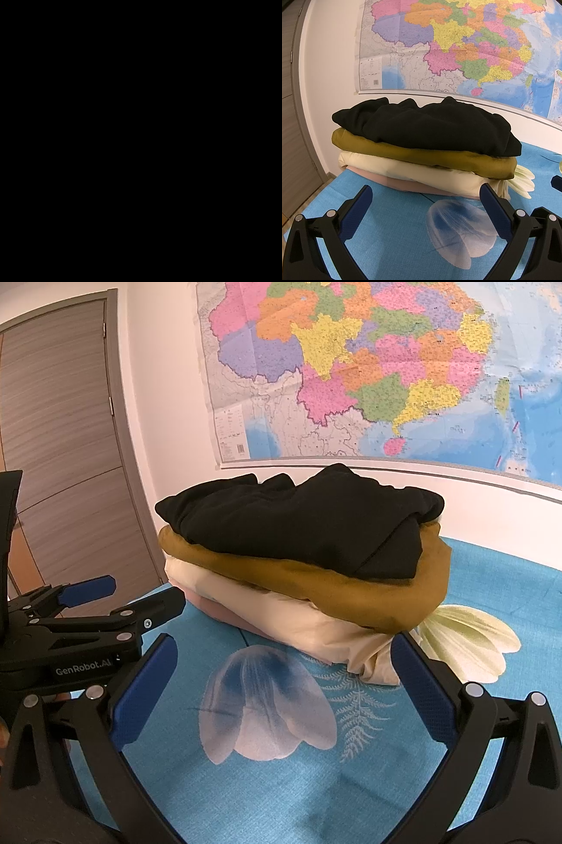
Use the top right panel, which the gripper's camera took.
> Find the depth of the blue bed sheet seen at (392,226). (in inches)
Maybe 7.3 inches.
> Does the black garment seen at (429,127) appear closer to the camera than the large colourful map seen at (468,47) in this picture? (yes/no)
Yes
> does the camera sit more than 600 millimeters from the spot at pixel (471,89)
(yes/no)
No
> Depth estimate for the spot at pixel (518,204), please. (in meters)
0.205 meters.
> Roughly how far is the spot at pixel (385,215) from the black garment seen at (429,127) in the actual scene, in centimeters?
Somewhere around 17.7 centimeters.
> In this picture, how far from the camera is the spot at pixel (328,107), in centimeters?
65.6 centimeters, roughly.
